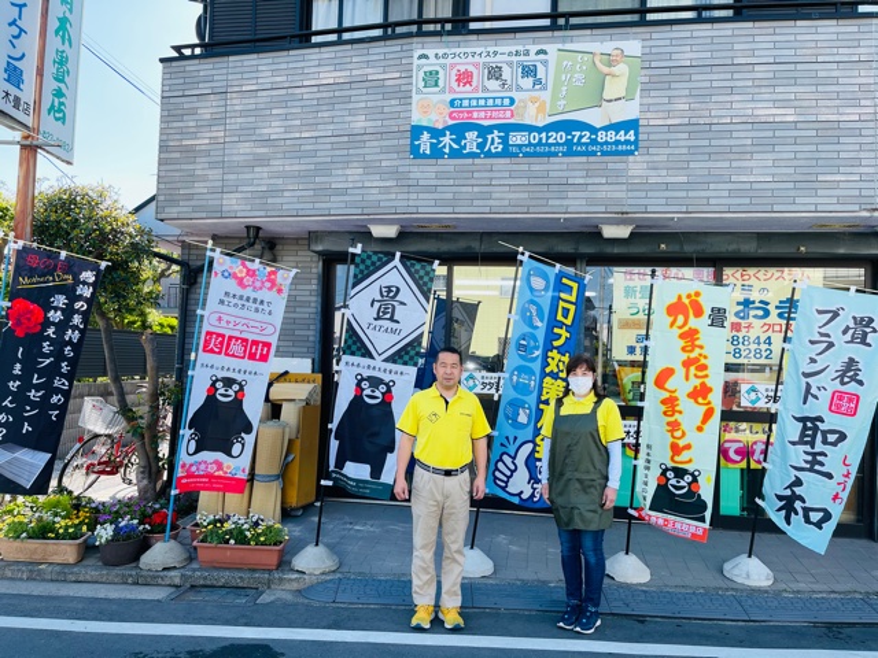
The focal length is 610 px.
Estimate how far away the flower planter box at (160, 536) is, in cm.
617.2
